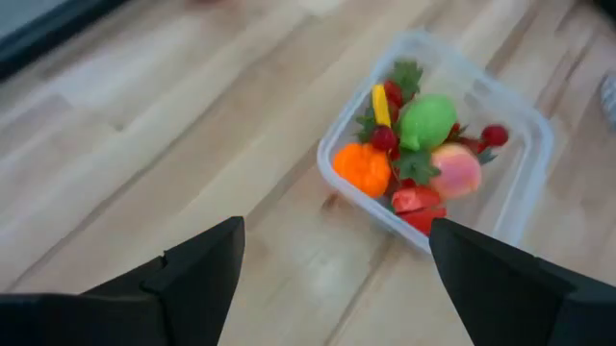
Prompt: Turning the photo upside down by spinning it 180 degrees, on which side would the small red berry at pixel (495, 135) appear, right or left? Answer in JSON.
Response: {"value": "left"}

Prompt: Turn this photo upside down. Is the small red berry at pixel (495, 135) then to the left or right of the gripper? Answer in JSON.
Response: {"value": "left"}

